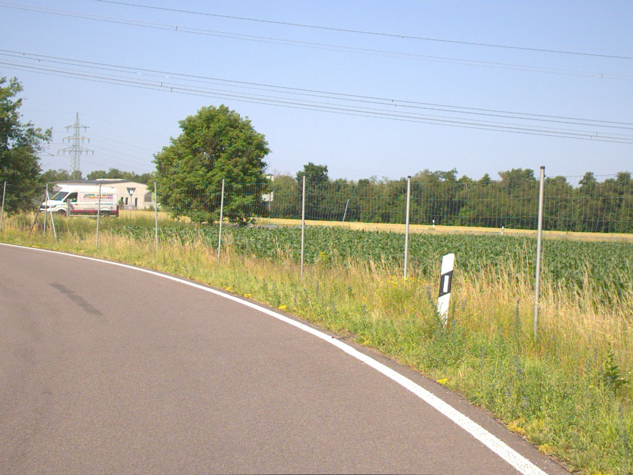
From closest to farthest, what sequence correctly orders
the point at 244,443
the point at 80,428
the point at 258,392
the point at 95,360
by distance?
1. the point at 244,443
2. the point at 80,428
3. the point at 258,392
4. the point at 95,360

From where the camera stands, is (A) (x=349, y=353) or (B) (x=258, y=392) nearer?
(B) (x=258, y=392)

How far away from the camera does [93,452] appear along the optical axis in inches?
340

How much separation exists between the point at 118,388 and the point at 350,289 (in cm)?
948

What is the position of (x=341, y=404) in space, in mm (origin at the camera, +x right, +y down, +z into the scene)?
(199, 1307, 10713)

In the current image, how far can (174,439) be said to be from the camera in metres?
9.15

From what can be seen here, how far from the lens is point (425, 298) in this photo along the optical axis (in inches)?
714

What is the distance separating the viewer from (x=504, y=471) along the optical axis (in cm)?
796

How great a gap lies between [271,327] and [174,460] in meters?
8.63

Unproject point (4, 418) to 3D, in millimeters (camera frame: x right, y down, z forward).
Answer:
(-2315, 1337, 10076)

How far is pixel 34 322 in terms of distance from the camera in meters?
17.8

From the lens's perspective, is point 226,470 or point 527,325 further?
point 527,325

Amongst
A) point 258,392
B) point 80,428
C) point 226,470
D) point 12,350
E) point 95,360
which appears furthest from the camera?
point 12,350

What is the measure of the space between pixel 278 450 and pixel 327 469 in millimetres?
616

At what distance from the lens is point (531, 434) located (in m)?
8.98

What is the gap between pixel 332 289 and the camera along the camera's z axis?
2162 cm

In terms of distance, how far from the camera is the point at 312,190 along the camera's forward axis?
2347cm

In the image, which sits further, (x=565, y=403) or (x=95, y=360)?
(x=95, y=360)

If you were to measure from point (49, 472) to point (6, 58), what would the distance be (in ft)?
208

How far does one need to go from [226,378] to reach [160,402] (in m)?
1.56

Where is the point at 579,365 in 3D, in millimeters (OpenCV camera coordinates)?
(2392, 1153, 12341)

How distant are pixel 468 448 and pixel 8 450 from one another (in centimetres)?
294

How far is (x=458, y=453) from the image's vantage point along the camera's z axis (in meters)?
8.62
